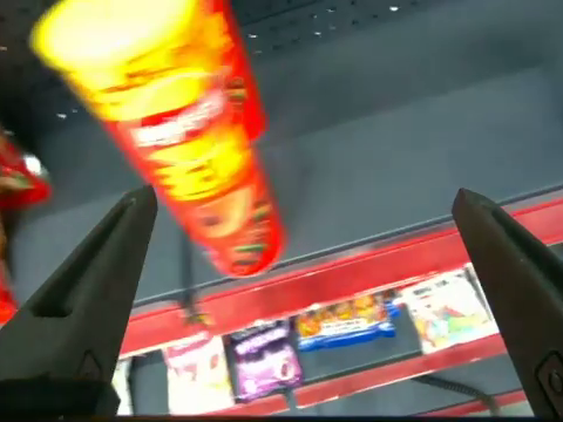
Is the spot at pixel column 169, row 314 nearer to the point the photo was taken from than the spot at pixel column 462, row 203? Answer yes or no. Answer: No.
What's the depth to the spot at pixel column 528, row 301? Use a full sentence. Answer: In camera coordinates, the spot at pixel column 528, row 301 has a depth of 3.5 inches.
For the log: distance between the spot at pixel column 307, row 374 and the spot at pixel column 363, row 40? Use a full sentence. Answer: The spot at pixel column 307, row 374 and the spot at pixel column 363, row 40 sit about 19.9 inches from each other.
